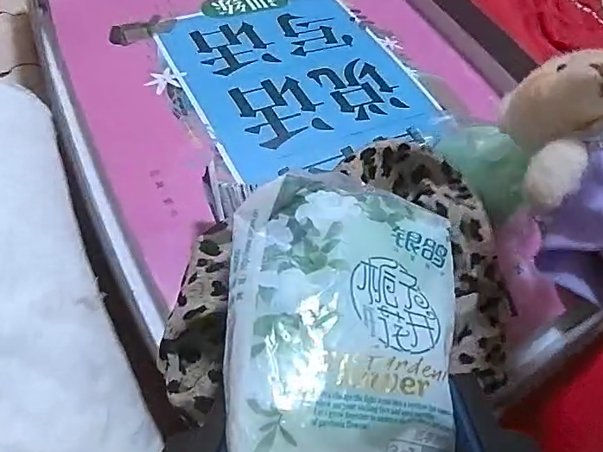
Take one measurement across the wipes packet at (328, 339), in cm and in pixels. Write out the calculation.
Real span ≈ 4.8 cm
Edges: (227, 340), (451, 339)
Apparent span = √((451 − 227)² + (340 − 339)²) = 224 px
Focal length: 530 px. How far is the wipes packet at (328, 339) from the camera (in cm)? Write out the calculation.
Distance from the camera = focal length × real span ÷ apparent span = 530 × 4.8 ÷ 224 = 11.4 cm
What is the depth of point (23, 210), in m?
0.114
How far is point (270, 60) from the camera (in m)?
0.250
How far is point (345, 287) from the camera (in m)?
0.111
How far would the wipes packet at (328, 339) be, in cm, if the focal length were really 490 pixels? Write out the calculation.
Distance from the camera = focal length × real span ÷ apparent span = 490 × 4.8 ÷ 224 = 10.5 cm
